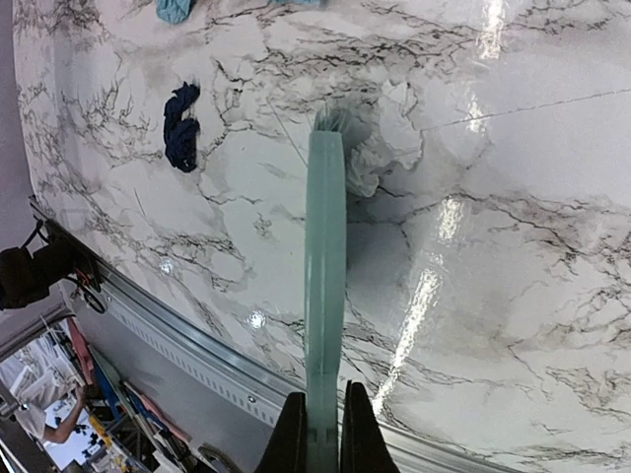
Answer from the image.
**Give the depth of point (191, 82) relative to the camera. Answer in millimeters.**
206 millimeters, roughly.

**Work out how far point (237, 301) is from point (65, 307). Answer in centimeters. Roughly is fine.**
68 centimeters

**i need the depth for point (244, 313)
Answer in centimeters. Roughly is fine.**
It's roughly 28 centimeters from the lens.

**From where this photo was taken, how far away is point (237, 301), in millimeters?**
It's 277 millimeters away.

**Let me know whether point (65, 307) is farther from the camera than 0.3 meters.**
Yes

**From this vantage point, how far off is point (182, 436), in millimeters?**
About 603 millimeters from the camera.

